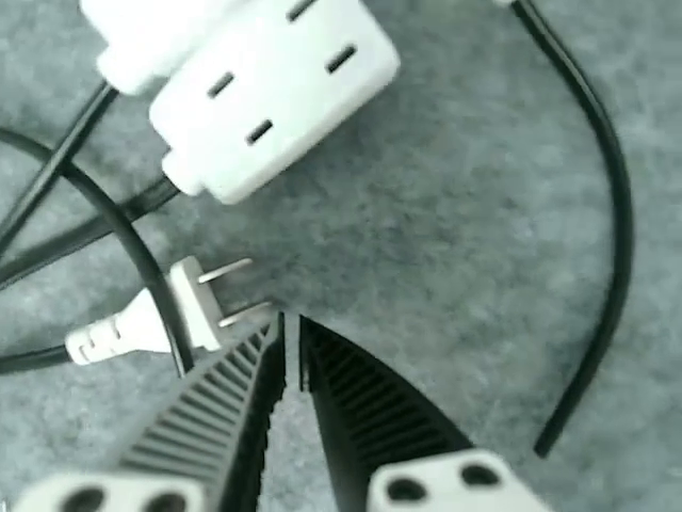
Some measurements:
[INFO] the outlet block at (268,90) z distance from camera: 3.4 inches.
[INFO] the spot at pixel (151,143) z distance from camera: 4.1 inches.
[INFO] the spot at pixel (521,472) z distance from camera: 4.9 inches.
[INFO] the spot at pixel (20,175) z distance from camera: 4.3 inches.
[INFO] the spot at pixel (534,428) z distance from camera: 4.7 inches.
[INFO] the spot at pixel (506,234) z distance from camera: 4.1 inches.
